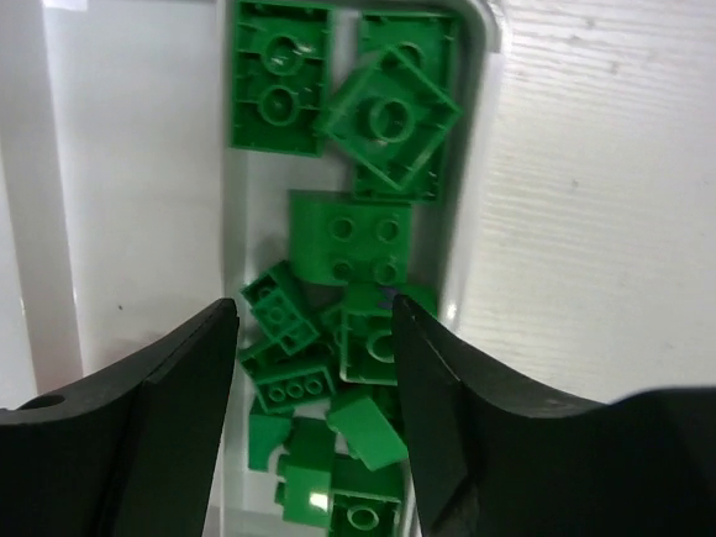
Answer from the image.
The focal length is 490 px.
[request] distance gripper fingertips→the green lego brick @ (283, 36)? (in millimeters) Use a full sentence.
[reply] Distance from the claw tips to the green lego brick @ (283, 36) is estimated at 86 millimeters.
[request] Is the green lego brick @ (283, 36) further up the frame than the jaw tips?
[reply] Yes.
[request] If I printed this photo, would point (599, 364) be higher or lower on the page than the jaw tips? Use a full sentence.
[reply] In the photo, point (599, 364) appears lower than the jaw tips.
